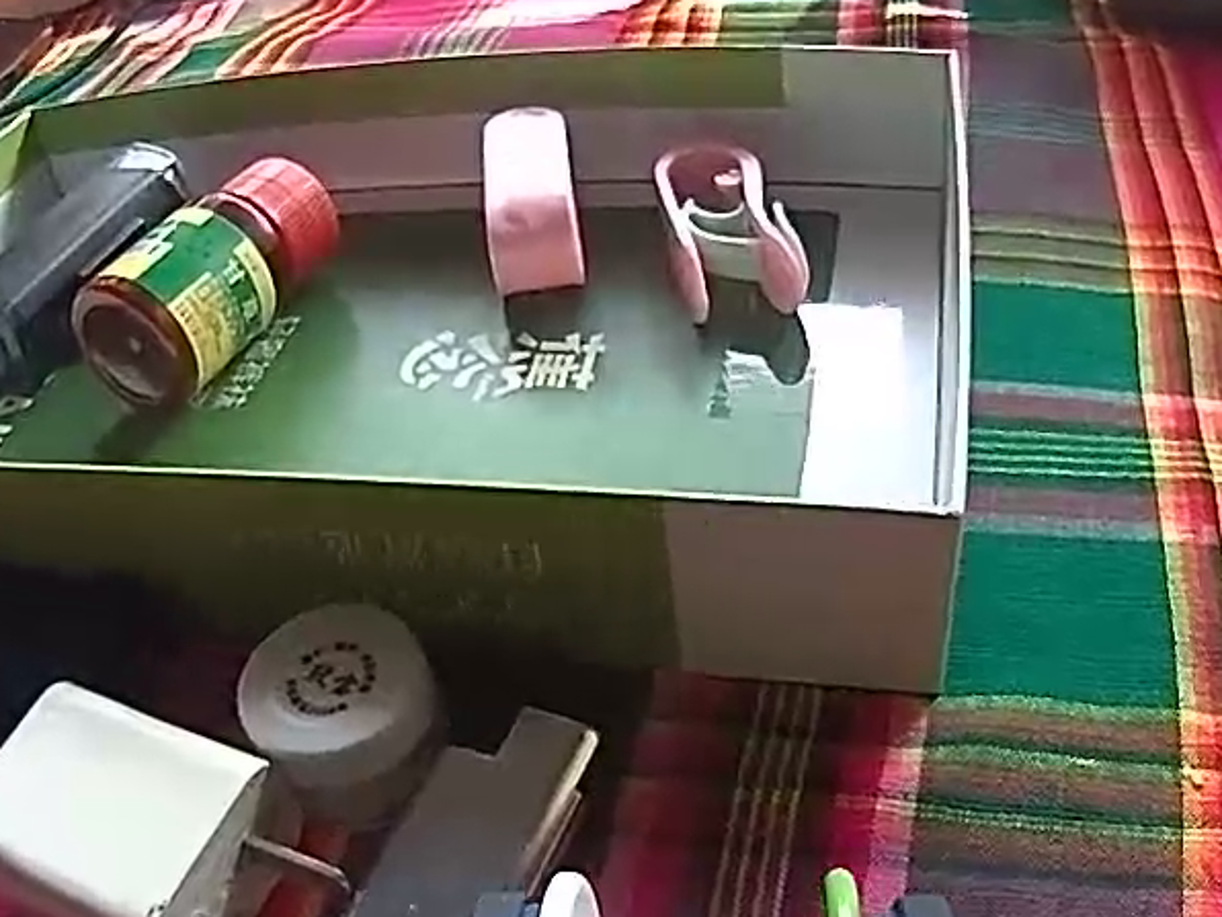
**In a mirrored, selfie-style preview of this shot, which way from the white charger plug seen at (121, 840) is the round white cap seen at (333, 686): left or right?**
Left

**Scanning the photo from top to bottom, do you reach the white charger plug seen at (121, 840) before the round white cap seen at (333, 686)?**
No

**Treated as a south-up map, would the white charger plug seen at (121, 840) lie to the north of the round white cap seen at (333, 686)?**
Yes

